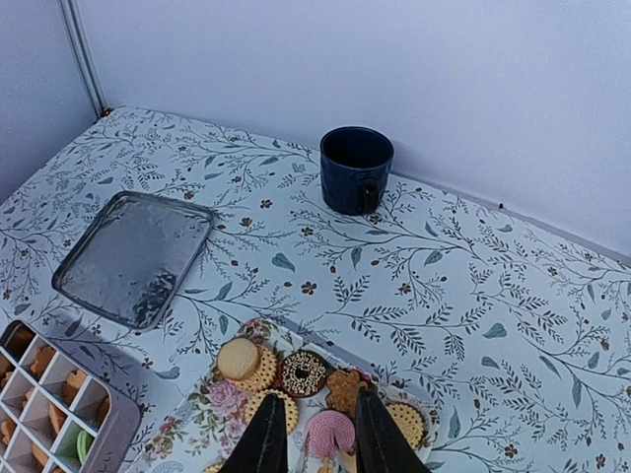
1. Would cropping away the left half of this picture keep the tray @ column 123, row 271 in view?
No.
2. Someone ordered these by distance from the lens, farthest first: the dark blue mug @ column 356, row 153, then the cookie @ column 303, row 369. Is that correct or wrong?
Correct.
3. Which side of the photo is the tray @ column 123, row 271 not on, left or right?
Right.
